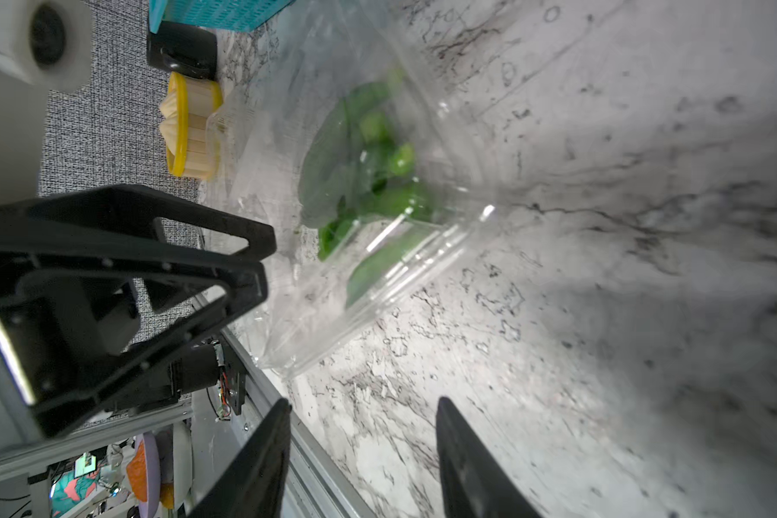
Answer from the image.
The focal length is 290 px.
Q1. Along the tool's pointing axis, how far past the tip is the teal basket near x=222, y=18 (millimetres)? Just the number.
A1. 338

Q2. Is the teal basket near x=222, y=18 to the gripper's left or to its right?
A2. left

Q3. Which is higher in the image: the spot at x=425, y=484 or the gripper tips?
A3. the gripper tips

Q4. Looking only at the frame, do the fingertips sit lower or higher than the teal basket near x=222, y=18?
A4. lower

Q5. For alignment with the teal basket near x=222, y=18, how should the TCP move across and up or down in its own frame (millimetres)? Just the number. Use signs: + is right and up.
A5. [-161, 161]

